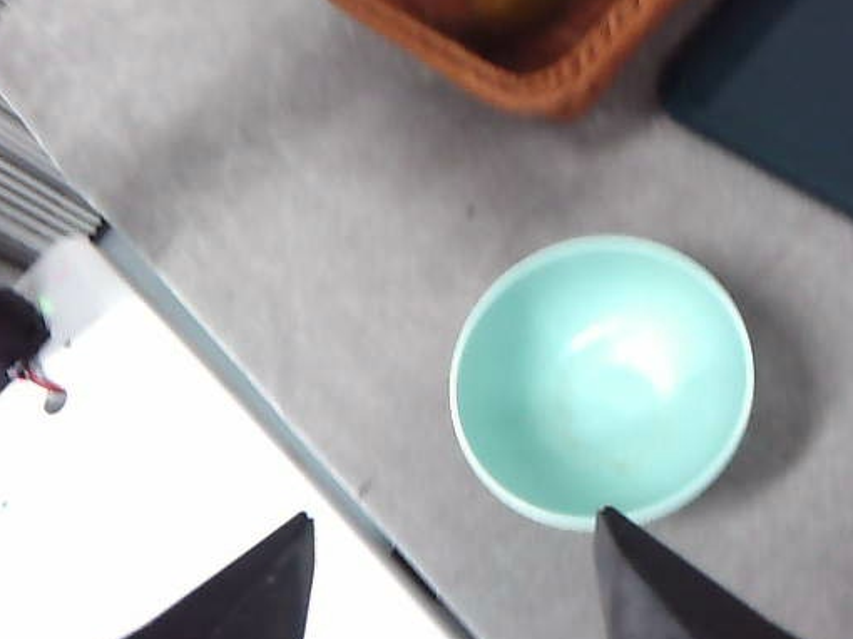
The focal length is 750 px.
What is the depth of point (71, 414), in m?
0.47
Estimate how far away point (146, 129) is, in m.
0.53
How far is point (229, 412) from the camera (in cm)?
42.6
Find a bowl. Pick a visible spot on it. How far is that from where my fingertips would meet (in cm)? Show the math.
Where the fingertips would meet: at (457, 535), depth: about 12.3 cm
Bowl: at (602, 372), depth: about 34.8 cm
Ahead = object depth - fingertip depth = 34.8 - 12.3 = 22.5 cm
Right of the fingertips: about 6.9 cm
Down from the fingertips: about -2.1 cm
Total distance = sqrt(ahead^2 + right^2 + down^2) = sqrt(22.5^2 + 6.9^2 + (-2.1)^2) = 23.6 cm
